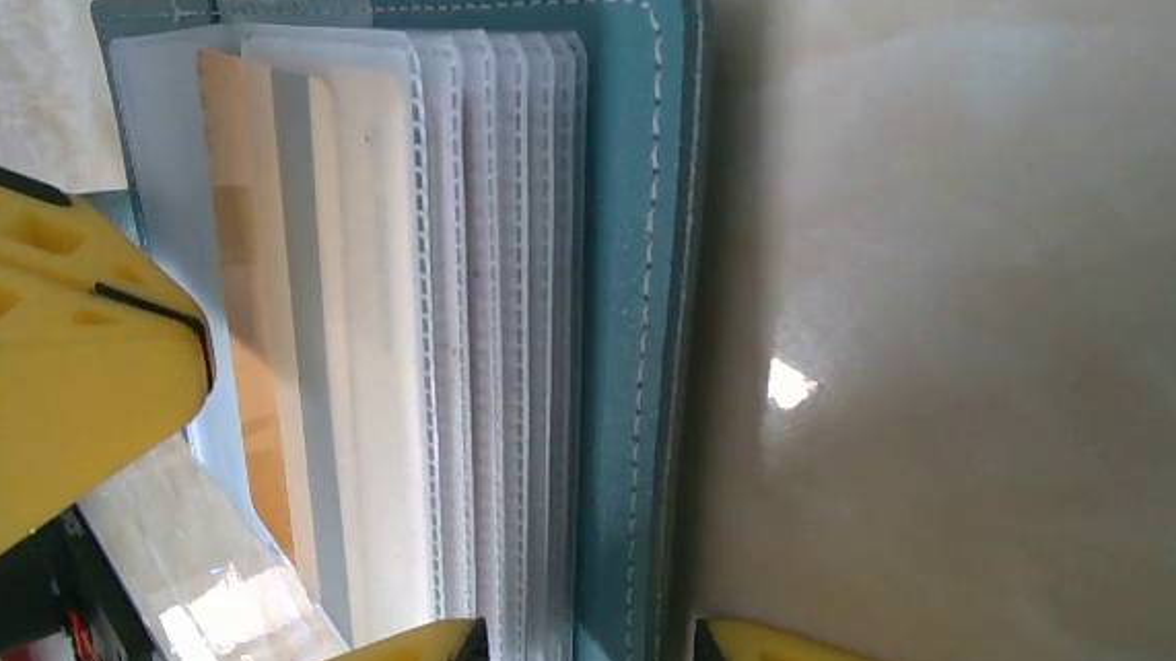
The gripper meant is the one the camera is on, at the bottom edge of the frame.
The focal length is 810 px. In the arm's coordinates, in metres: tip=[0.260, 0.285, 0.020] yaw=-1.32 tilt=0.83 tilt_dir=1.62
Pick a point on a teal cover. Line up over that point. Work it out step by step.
Teal cover: at (639, 262)
Spot straight below the gripper: (603, 652)
Gap right in the picture ≈ 0.006 m
Gap up in the picture ≈ 0.046 m
Picture right, in the arm's axes = (cos(yaw), sin(yaw)) = (cos(-1.32), sin(-1.32)) = (0.248, -0.969)
Picture up, in the arm's axes = (-sin(yaw), cos(yaw)) = (0.969, 0.248)
Move = gap right × picture right + gap up × picture up = 0.006 × (0.248, -0.969) + 0.046 × (0.969, 0.248) = (0.046, 0.006) m
Goal = tip + move = (0.260, 0.285) + (0.046, 0.006) = (0.306, 0.291) m
Distance to move = √(0.046² + 0.006²) = 0.046 m
Lined up before moving (within 0.02 m)? 0.046 ≥ 0.02, so no
